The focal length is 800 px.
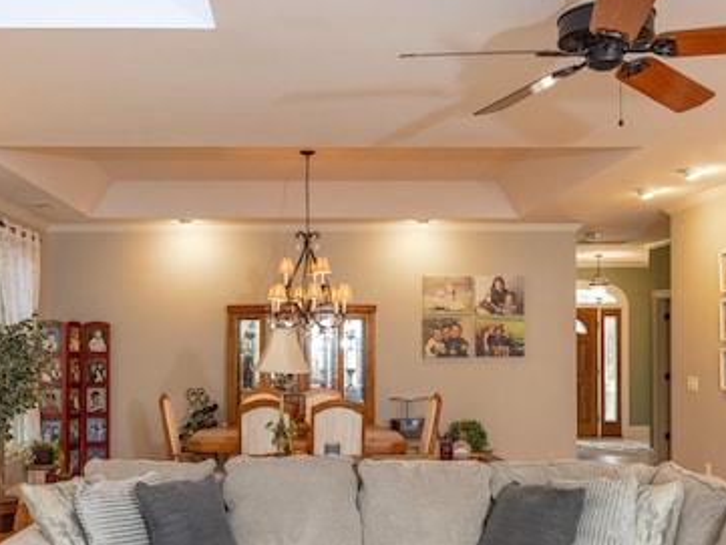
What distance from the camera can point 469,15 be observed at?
9.98 feet

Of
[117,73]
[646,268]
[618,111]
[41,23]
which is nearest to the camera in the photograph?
[41,23]

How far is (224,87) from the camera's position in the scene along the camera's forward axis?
3792mm

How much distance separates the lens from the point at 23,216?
273 inches

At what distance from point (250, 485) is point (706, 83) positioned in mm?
2816

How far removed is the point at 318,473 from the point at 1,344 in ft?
10.2

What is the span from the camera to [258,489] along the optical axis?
12.0 feet

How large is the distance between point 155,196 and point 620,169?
3.98 meters

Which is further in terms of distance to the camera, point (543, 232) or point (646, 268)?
point (646, 268)

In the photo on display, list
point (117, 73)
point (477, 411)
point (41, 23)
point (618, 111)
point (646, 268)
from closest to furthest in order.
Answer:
point (41, 23)
point (117, 73)
point (618, 111)
point (477, 411)
point (646, 268)

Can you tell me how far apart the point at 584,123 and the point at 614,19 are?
2.28 m

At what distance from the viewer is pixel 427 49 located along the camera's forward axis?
337cm

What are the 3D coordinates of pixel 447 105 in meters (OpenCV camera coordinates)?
(0.42, -0.84, 4.18)

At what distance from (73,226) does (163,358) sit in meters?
1.57

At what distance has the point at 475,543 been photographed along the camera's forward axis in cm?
356

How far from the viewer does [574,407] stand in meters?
8.15

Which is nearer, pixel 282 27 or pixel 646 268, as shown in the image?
pixel 282 27

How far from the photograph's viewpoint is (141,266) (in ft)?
25.7

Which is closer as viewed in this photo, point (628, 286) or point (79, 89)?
point (79, 89)

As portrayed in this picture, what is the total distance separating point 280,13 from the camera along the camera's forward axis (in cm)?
297

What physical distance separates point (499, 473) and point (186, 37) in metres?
2.39

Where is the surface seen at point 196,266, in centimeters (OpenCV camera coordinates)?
(-166, -6, 790)

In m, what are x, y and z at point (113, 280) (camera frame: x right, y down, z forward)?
(-2.47, 0.08, 7.78)
